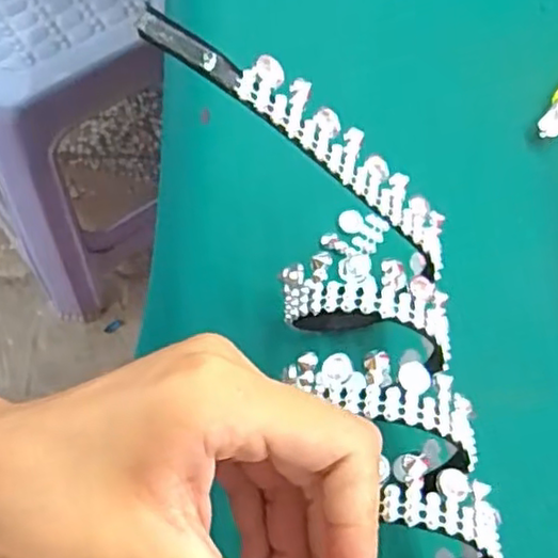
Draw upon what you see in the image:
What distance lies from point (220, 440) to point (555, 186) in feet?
0.69

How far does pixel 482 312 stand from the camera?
27.6cm

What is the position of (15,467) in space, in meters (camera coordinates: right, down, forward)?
(-0.064, 0.046, 0.169)

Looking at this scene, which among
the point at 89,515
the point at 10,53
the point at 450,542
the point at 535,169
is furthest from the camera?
the point at 10,53

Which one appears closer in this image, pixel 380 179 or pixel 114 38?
pixel 380 179

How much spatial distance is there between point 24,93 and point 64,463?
1.960 feet

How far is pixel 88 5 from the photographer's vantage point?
73.8cm

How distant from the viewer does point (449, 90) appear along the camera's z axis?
0.32 metres

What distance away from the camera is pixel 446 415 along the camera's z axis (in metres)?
0.21

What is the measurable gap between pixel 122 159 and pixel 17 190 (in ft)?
1.38

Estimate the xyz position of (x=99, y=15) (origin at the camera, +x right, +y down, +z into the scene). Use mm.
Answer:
(-179, -261, 734)

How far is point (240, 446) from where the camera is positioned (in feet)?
0.54

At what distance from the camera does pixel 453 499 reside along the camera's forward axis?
0.652 ft

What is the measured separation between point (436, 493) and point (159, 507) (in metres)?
0.08

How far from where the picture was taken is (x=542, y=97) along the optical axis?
1.044ft

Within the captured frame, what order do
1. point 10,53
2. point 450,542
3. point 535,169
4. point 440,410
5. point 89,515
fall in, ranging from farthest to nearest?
point 10,53
point 535,169
point 450,542
point 440,410
point 89,515

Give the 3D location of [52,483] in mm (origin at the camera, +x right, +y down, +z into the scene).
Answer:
(-54, 49, 165)

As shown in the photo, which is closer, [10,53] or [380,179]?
[380,179]

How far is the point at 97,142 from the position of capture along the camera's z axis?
1.16 meters

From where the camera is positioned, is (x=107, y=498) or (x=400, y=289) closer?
(x=107, y=498)

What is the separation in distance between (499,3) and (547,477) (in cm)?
21.5

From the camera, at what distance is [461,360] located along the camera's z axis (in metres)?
0.27

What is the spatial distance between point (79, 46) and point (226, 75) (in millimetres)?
580
